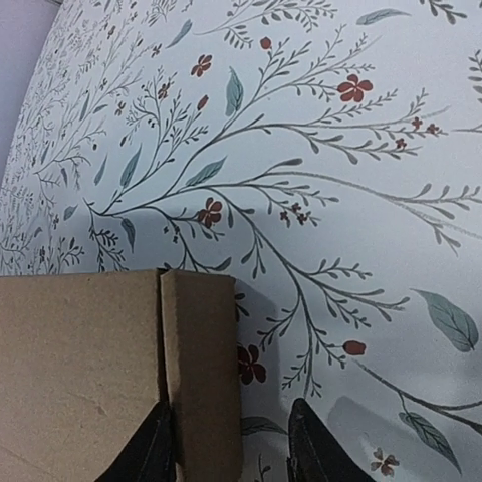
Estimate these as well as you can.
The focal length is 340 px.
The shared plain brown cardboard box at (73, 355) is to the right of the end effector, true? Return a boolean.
false
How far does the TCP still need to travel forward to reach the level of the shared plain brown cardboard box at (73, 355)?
about 22 mm
